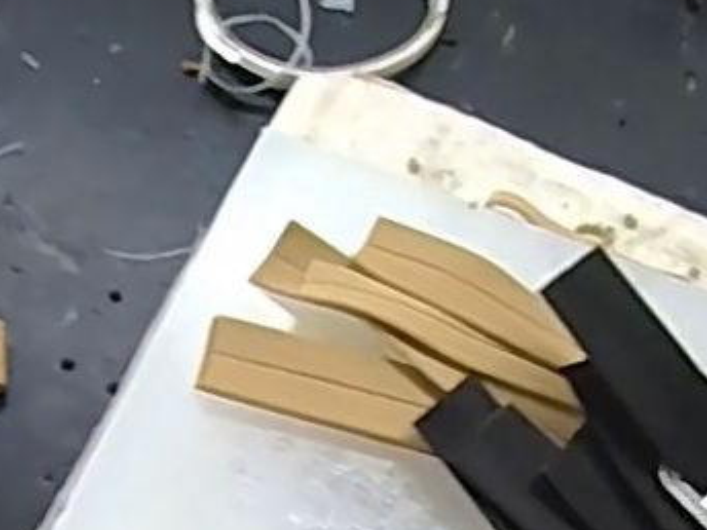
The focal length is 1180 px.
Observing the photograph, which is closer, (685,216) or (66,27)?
(685,216)

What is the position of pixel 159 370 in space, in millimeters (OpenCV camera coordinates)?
(-46, 25, 279)

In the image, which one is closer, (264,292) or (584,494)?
(584,494)

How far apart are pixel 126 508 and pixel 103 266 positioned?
0.346 feet

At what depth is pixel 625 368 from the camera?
273 mm

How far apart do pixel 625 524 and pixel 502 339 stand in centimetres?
5.2

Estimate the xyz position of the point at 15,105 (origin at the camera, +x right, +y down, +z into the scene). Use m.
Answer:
(-0.108, -0.051, 0.374)

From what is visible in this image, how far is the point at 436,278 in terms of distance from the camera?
0.982 feet

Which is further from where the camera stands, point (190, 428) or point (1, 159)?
point (1, 159)

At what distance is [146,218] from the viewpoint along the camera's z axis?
0.357 m

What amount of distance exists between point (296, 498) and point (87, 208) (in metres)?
0.134

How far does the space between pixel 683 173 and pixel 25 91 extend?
21.7 centimetres

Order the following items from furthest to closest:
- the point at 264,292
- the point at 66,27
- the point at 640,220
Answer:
the point at 66,27, the point at 640,220, the point at 264,292

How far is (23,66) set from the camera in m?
0.381

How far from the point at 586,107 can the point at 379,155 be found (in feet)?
0.317

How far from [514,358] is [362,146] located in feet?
0.316

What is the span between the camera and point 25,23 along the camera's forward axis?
0.391 m

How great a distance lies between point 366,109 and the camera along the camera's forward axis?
35.5 cm

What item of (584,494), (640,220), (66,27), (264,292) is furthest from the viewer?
(66,27)

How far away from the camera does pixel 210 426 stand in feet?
0.893

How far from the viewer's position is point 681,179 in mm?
393

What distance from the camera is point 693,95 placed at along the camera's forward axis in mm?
412

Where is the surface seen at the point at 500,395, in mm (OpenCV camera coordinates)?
(34, 30, 273)
